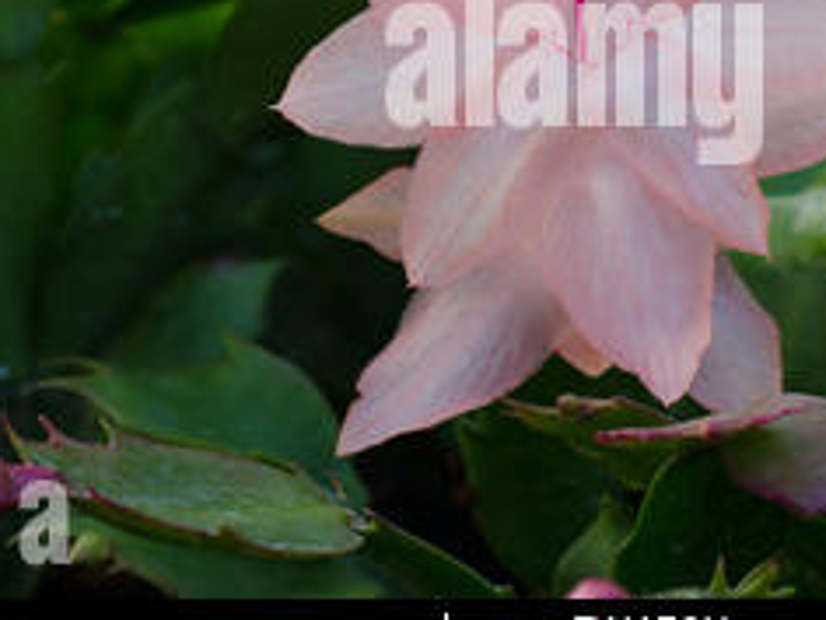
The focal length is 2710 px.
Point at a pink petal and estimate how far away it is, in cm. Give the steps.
Position in the image: (631, 274)
Edge pixels: (579, 166), (687, 387)
Apparent size = √((687 − 579)² + (387 − 166)²) = 246 px
Physical size ≈ 2.2 cm
Distance from the camera = focal length × physical size ÷ apparent size = 2710 × 2.2 ÷ 246 = 24.2 cm
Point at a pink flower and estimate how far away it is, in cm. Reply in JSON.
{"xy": [575, 187], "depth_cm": 24.7}
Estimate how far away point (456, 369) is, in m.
0.25
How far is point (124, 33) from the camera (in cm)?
32.6
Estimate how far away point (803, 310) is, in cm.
27.8
